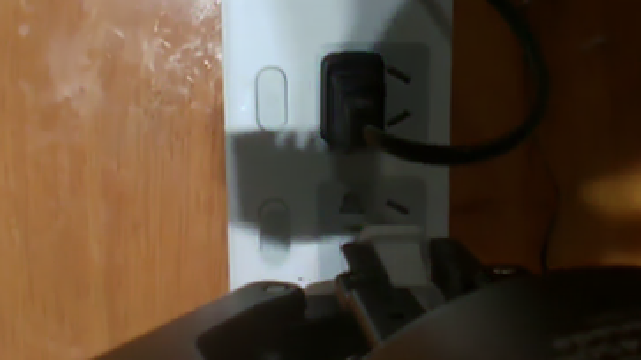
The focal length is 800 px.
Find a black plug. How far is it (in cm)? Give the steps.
Position in the image: (354, 90)
Edges: (352, 151), (354, 52)
Size in the image = √((354 − 352)² + (151 − 52)²) = 99 px
Actual size ≈ 2.9 cm
Depth = focal length × actual size / size in the image = 800 × 2.9 / 99 = 23.4 cm
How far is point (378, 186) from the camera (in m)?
0.246
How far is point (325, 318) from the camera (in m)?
0.134
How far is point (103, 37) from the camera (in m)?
0.272
